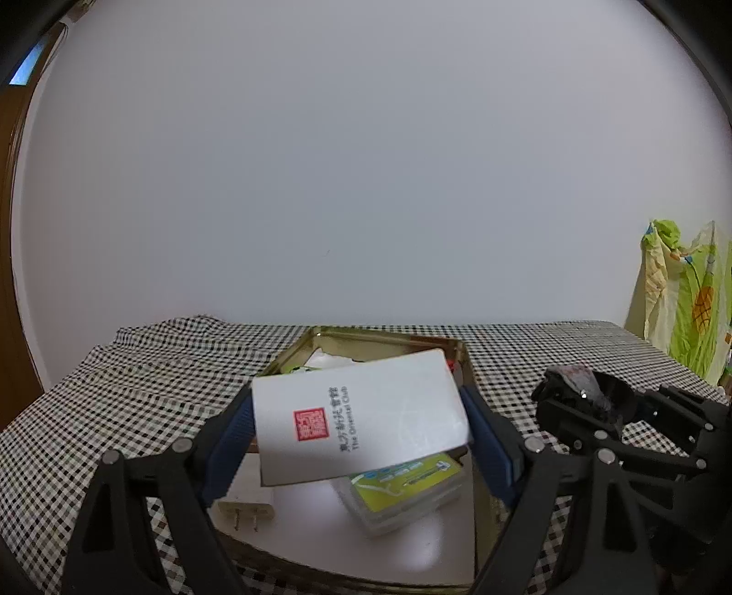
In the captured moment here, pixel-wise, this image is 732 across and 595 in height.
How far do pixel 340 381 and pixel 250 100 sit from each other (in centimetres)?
47.3

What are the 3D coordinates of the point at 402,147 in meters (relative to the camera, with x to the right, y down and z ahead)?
(0.068, -0.252, 0.381)

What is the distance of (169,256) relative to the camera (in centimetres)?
43.1

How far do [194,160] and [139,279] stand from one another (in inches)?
10.35

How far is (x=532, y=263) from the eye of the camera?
44.7cm

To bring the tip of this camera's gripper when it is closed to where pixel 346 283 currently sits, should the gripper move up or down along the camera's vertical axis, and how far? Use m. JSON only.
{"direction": "up", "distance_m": 0.077}

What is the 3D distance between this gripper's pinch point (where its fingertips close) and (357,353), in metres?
0.221

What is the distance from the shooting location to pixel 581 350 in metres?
0.356

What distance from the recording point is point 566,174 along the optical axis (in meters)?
0.383

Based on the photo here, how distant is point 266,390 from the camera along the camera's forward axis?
0.313 feet

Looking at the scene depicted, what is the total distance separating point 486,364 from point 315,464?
1.068 ft

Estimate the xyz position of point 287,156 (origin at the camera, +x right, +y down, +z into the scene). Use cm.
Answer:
(-11.0, -23.9, 38.3)

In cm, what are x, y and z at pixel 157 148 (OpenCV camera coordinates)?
(-37.2, -29.8, 35.4)

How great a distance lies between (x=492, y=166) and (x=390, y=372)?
0.445 m

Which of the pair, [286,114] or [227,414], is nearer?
[227,414]

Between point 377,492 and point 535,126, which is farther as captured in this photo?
point 535,126

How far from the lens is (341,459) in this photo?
8.3cm

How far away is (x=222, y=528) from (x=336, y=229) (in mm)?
410

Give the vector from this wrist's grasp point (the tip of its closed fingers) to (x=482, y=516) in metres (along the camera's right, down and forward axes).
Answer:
(0.081, 0.100, 0.003)

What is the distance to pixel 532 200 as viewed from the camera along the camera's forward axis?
1.333 feet

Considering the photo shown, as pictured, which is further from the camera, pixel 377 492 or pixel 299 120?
pixel 299 120

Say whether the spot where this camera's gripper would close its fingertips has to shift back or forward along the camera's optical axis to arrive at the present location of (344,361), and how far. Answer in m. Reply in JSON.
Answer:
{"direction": "forward", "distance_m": 0.216}

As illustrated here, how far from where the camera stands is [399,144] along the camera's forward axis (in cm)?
38.0

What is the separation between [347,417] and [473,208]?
0.430 meters

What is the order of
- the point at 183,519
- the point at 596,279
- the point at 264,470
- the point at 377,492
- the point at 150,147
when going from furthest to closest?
the point at 596,279 > the point at 150,147 > the point at 377,492 > the point at 264,470 > the point at 183,519

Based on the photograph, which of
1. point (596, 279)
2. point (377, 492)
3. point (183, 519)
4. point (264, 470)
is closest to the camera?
point (183, 519)

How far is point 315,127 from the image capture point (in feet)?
1.200
